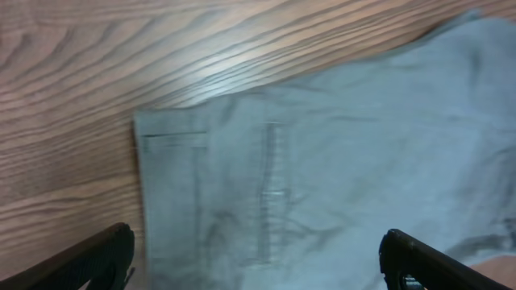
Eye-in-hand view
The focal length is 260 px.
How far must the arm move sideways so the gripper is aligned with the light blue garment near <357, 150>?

0.112 m right.

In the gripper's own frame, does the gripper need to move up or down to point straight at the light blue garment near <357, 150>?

Shift down.

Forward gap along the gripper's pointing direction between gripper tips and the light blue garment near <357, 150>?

It's 0.194 m.

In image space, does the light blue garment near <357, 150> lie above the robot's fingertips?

Yes.

